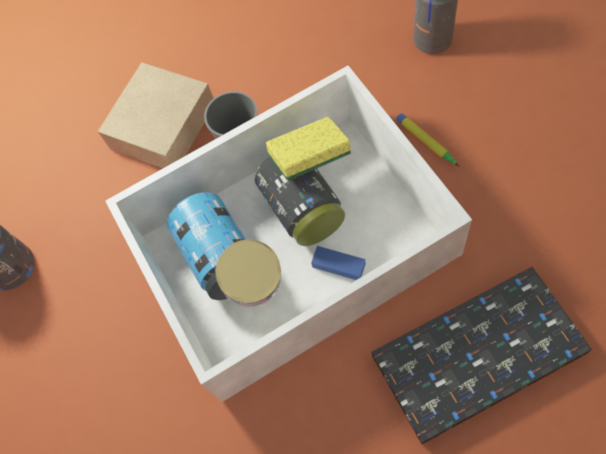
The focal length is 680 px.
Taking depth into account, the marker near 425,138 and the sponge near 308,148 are 21.7 cm apart.
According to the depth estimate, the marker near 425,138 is 105.9 cm from the camera.
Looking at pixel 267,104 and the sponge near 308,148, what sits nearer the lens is the sponge near 308,148.
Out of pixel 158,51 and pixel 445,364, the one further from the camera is pixel 158,51.
